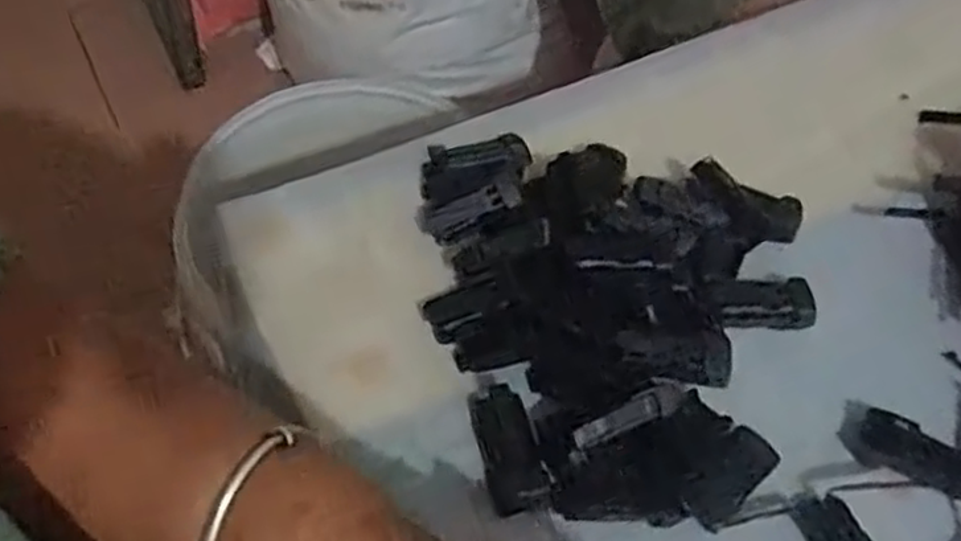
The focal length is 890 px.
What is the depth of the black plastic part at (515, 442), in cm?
35.1
